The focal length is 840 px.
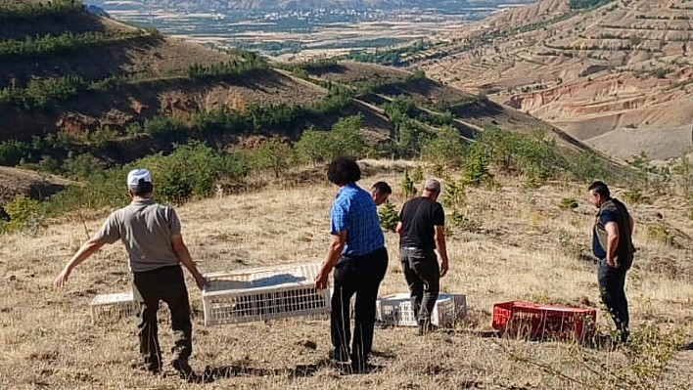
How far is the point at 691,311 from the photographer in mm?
10445

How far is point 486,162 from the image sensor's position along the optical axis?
76.3 feet

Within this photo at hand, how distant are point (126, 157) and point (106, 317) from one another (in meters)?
36.8

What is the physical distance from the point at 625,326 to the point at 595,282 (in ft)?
13.2

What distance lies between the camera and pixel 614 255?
8.12 meters

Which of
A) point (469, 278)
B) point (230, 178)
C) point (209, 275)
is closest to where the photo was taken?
point (209, 275)

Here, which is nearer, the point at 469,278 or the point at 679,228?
the point at 469,278

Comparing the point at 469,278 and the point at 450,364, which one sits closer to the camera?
the point at 450,364

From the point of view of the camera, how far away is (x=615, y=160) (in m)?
58.5

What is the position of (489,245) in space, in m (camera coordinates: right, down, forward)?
(2.51, 0.89, 14.73)

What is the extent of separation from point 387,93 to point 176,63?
23.2 meters

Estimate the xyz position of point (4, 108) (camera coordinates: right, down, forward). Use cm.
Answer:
(-1836, -467, 4512)

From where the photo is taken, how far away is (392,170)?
78.9 ft

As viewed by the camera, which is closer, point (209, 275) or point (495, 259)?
point (209, 275)

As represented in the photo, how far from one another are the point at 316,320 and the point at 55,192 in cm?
2701

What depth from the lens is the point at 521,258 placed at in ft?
44.9

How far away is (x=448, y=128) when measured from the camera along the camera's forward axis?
43656 mm

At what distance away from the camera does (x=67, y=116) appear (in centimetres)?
4622

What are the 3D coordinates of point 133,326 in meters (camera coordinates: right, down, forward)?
(-2.14, 1.33, 8.47)

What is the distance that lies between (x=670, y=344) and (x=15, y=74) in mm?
48053

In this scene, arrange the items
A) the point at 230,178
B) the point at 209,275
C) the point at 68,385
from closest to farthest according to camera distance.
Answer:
the point at 68,385, the point at 209,275, the point at 230,178

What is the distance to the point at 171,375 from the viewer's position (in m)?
6.94

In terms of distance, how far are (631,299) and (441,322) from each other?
12.0 feet
